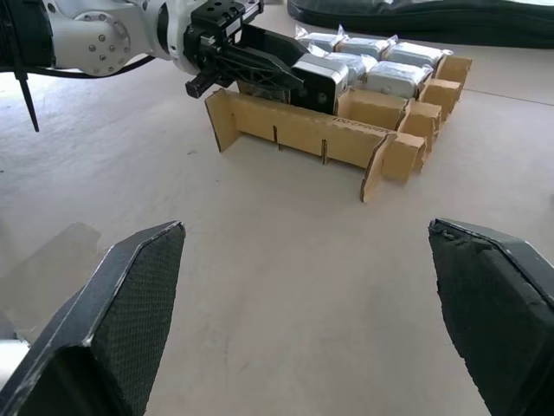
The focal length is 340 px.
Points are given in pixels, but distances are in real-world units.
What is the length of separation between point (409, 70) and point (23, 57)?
0.305m

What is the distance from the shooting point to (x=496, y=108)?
1.029 ft

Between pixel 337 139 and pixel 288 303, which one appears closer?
pixel 288 303

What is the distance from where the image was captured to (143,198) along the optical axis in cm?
27.4

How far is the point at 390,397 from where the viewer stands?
15.0cm

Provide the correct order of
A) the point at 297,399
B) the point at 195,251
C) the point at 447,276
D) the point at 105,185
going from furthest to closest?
the point at 105,185
the point at 195,251
the point at 297,399
the point at 447,276

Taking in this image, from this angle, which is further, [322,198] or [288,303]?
[322,198]

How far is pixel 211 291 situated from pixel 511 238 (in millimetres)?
165

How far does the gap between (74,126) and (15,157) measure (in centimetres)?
6.5

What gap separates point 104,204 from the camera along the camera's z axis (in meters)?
0.273

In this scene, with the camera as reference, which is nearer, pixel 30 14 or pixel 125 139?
pixel 30 14

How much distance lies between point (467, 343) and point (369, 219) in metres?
0.159

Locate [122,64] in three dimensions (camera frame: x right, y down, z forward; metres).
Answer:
(-0.137, -0.129, 0.308)

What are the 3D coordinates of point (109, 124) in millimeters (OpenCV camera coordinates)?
(-175, -88, 364)

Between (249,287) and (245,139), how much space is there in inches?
6.28

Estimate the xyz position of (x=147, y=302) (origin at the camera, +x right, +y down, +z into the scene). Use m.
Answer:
(-0.027, 0.021, 0.074)

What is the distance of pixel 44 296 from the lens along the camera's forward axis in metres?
0.218

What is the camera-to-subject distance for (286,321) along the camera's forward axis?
0.187 meters

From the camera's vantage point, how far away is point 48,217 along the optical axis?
268mm

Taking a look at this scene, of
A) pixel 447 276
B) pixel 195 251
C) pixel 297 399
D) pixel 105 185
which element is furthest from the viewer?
pixel 105 185

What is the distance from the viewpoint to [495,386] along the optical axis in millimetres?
68

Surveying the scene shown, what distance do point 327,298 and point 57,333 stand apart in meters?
0.156

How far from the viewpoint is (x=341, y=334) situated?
0.178 meters
